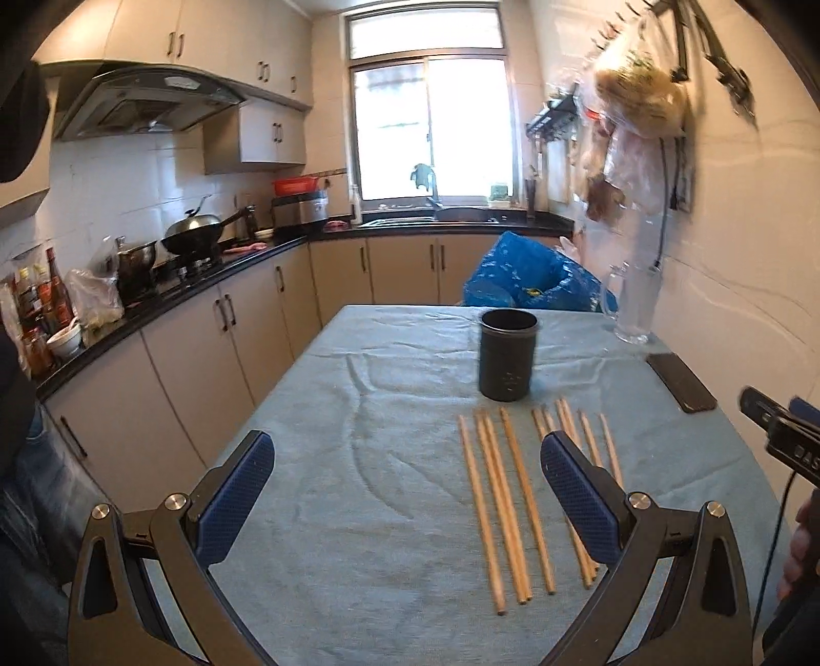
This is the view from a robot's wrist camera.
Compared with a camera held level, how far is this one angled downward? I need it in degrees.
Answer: 26
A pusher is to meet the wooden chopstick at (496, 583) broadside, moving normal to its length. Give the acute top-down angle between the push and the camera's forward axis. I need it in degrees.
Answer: 88
